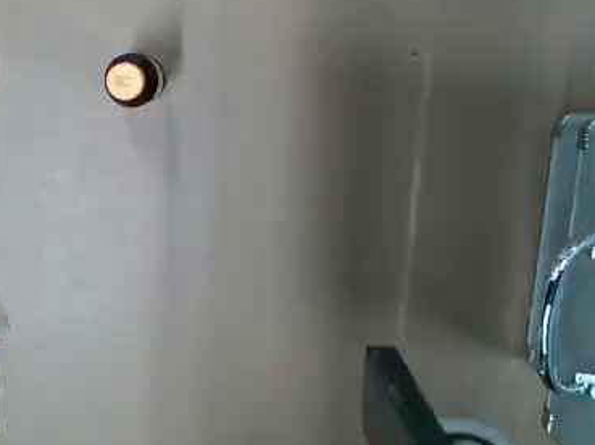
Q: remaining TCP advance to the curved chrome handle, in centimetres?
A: about 24.9 cm
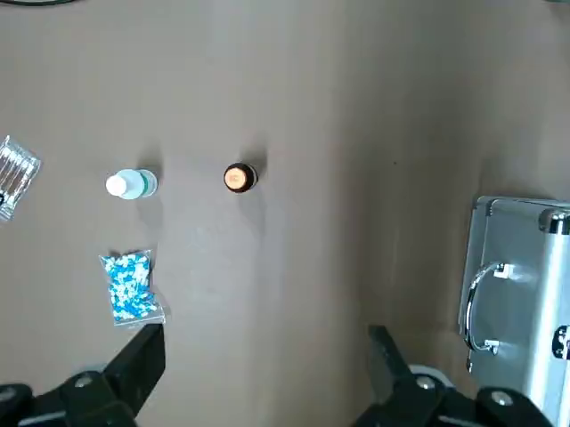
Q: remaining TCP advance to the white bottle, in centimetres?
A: about 35.0 cm
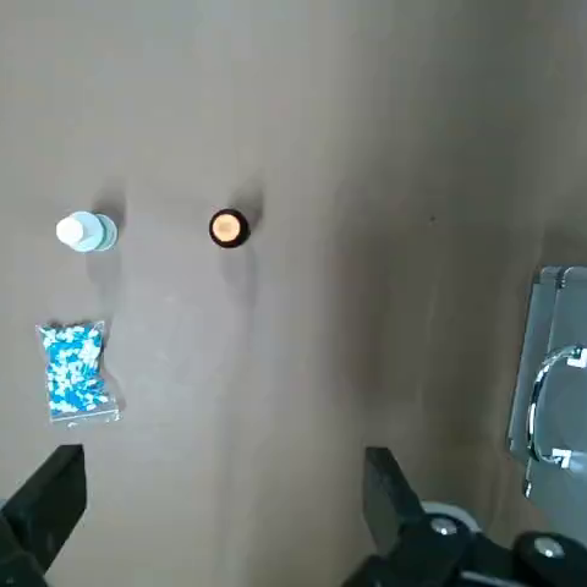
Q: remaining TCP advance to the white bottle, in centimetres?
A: about 37.1 cm
